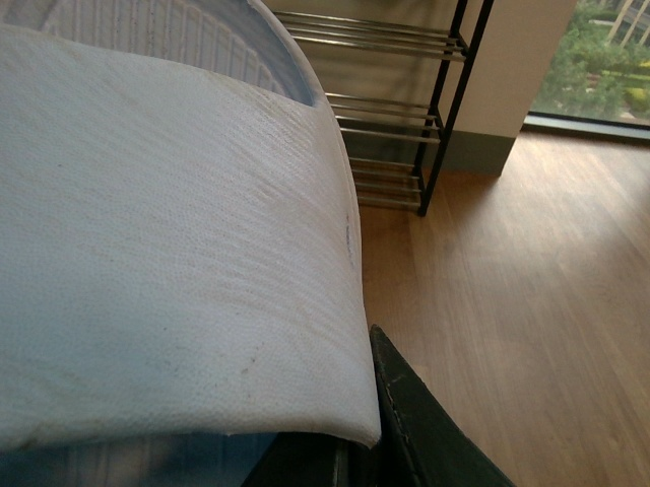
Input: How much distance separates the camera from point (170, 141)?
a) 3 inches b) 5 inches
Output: a
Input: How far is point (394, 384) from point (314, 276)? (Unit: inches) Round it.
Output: 1 inch
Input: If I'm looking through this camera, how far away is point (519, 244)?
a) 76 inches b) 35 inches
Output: b
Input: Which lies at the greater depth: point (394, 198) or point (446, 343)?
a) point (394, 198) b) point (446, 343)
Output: a
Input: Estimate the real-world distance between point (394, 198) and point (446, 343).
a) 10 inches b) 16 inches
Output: b
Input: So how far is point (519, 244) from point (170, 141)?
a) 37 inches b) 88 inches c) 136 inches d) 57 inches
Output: a
